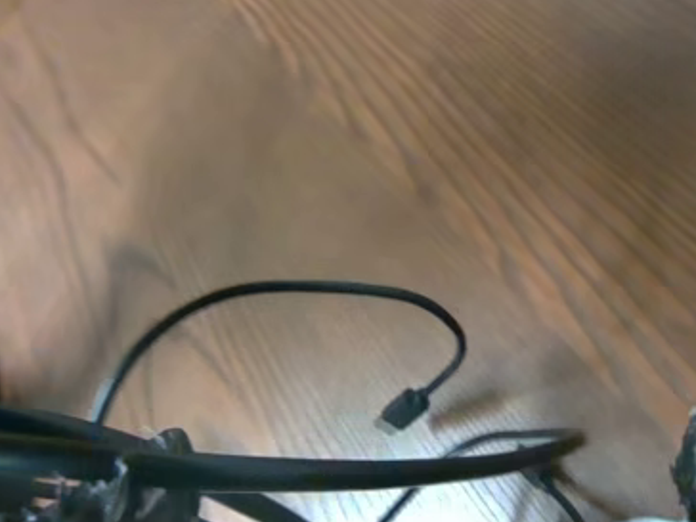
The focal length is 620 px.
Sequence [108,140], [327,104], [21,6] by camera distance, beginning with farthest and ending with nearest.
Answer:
1. [21,6]
2. [108,140]
3. [327,104]

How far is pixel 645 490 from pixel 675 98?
21.5 centimetres

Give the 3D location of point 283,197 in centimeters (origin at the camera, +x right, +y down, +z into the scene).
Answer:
(-4.6, -4.7, 47.2)

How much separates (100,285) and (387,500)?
32.7 cm

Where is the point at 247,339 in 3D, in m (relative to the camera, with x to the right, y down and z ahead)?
(-0.068, 0.055, 0.443)

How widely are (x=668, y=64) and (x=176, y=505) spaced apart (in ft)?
1.203

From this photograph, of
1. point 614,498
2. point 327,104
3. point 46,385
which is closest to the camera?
point 614,498

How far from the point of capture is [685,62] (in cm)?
33.8

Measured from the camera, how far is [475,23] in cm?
43.2

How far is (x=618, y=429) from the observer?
0.965 feet

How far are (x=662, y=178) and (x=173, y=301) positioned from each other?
14.18 inches

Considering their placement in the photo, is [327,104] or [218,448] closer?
[218,448]

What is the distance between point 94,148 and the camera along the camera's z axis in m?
0.631

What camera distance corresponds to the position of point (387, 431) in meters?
0.362

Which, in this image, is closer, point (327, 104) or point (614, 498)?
point (614, 498)

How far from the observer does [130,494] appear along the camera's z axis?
73 millimetres

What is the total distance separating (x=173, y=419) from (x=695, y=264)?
0.356 m

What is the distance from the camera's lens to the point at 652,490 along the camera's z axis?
0.277 m

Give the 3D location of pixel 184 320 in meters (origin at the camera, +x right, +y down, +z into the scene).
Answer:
(-0.121, 0.045, 0.484)

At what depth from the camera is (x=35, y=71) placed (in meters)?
0.752

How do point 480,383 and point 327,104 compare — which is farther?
point 327,104

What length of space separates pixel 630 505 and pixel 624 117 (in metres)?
0.214

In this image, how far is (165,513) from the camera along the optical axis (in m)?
0.078
